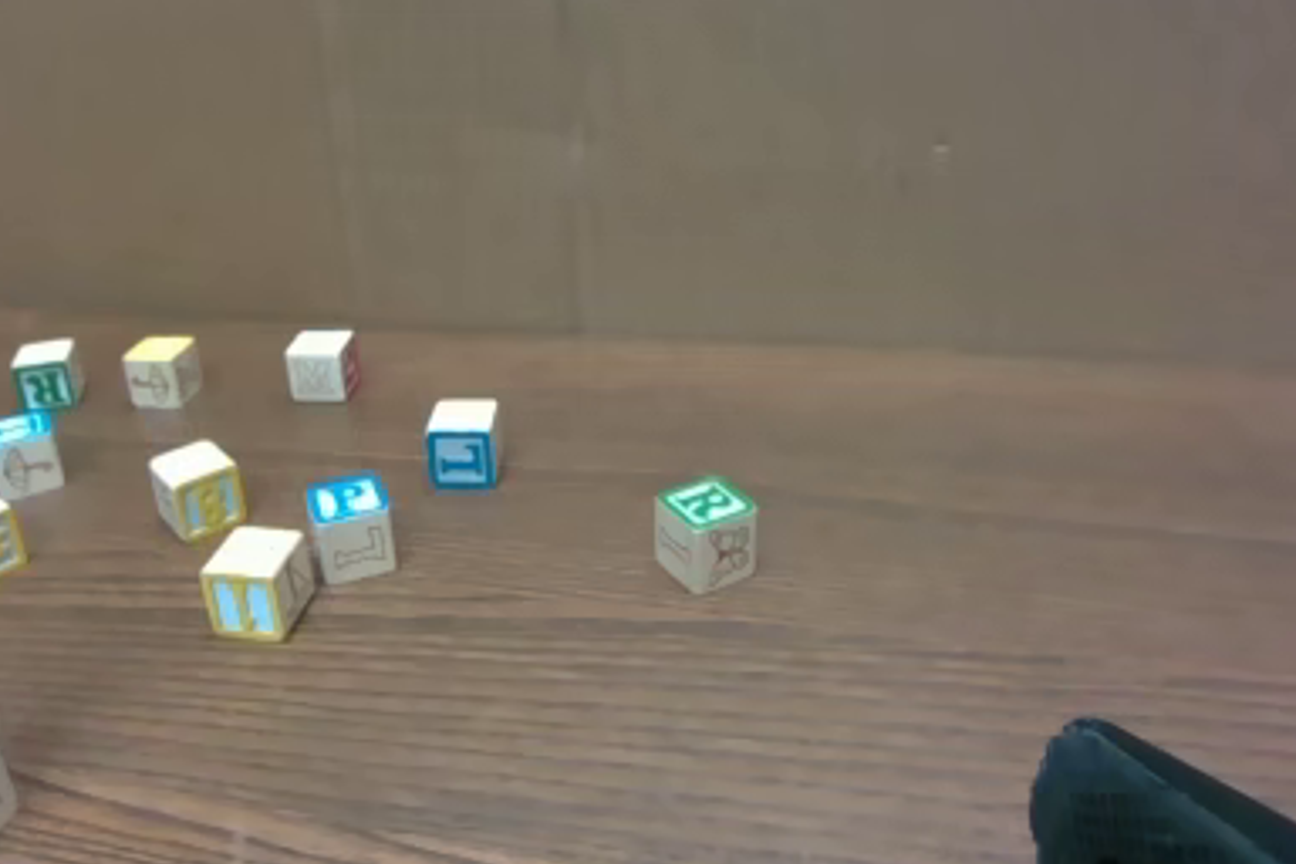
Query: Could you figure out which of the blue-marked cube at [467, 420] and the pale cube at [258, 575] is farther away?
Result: the blue-marked cube
